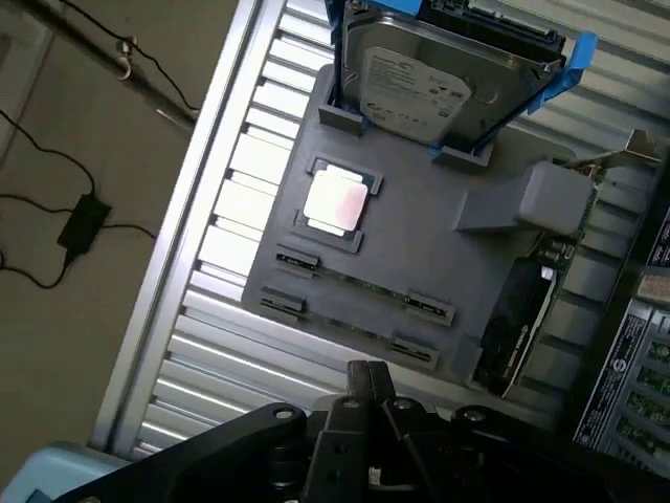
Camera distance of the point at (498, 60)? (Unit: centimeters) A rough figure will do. 18 cm.
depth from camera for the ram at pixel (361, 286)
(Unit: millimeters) 329 mm.
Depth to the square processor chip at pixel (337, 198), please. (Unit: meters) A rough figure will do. 0.31 m.
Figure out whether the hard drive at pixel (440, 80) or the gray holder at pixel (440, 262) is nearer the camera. The hard drive.
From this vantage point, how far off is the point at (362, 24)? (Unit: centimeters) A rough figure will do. 19 cm.
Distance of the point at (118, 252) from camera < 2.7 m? Yes.
